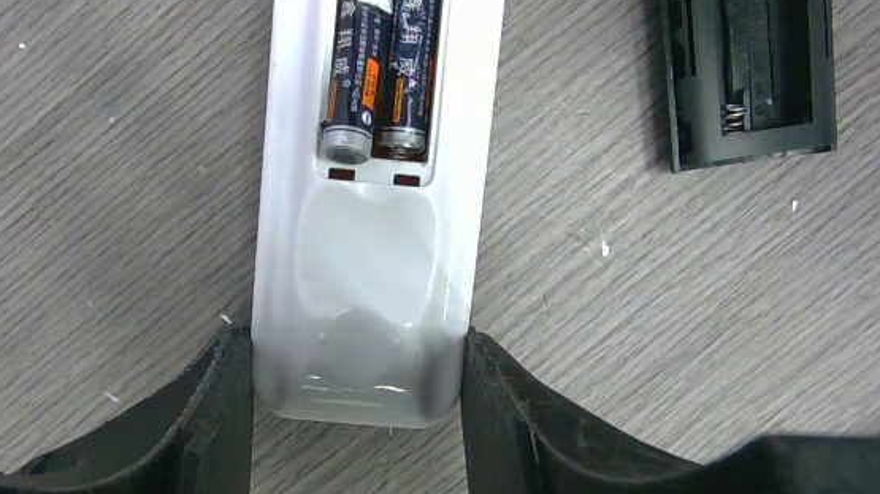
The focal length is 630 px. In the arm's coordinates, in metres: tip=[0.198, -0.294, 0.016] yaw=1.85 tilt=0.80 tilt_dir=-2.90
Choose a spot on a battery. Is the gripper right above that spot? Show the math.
Battery: at (365, 7)
Going straight down, the gripper lands at: (361, 348)
Error right in the picture ≈ 0.000 m
Error up in the picture ≈ 0.074 m
Picture right, in the arm's axes = (cos(yaw), sin(yaw)) = (cos(1.85), sin(1.85)) = (-0.276, 0.961)
Picture up, in the arm's axes = (-sin(yaw), cos(yaw)) = (-0.961, -0.276)
Move = error right × picture right + error up × picture up = 0.000 × (-0.276, 0.961) + 0.074 × (-0.961, -0.276) = (-0.071, -0.020) m
New position = tip + move = (0.198, -0.294) + (-0.071, -0.020) = (0.127, -0.314) m
Length of the move = √((-0.071)² + (-0.020)²) = 0.074 m
Lined up (within 0.02 m)? 0.074 ≥ 0.02, so no
